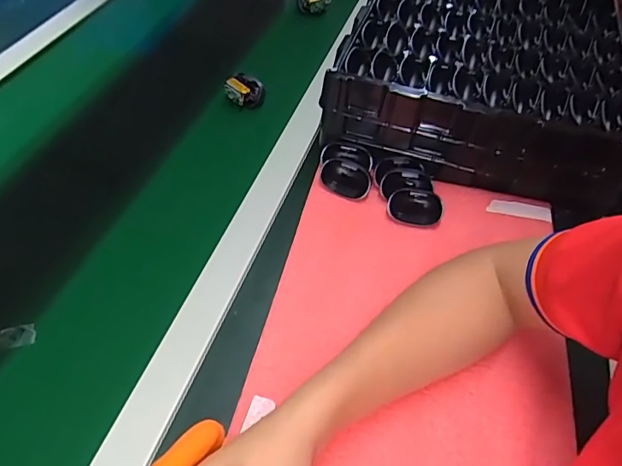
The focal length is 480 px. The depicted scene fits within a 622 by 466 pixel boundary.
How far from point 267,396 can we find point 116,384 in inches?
36.89

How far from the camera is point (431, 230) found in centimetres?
52.0

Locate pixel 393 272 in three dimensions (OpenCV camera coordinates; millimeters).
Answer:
(84, 41, 490)

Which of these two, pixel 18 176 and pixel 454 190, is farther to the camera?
pixel 18 176

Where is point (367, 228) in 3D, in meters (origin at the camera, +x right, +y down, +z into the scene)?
(0.062, -0.005, 0.520)

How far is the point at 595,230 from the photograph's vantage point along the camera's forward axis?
0.33 m

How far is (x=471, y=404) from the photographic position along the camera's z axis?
0.40 meters

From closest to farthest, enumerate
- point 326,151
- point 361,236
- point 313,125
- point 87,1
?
point 361,236 → point 326,151 → point 313,125 → point 87,1

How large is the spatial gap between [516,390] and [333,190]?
0.28m

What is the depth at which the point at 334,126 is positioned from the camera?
1.875 feet

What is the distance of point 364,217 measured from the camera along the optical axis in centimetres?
52.9

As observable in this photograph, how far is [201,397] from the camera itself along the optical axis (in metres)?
0.40

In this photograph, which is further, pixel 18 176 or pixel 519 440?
pixel 18 176

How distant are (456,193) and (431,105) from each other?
0.11 m

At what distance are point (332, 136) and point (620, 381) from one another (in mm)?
397

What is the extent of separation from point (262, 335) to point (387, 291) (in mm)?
132

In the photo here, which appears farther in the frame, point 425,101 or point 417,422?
point 425,101

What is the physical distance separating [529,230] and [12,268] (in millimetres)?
1006

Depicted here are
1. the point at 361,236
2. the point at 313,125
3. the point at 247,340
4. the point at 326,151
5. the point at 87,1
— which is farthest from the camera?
the point at 87,1

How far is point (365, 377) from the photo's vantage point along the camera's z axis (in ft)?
1.15

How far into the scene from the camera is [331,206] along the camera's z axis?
536mm

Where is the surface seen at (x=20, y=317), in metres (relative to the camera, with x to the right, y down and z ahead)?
(-0.609, 0.178, 1.019)

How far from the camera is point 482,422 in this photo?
0.39 m
